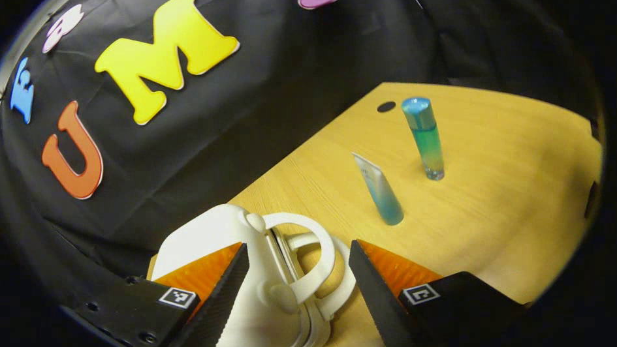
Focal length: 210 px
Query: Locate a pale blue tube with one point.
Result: 380,197
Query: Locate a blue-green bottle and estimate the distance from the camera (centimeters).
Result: 426,139, 20.8 cm
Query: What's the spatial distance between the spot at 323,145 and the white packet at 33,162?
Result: I can't answer that: there isn't a white packet in the photo.
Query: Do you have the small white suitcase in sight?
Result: Yes
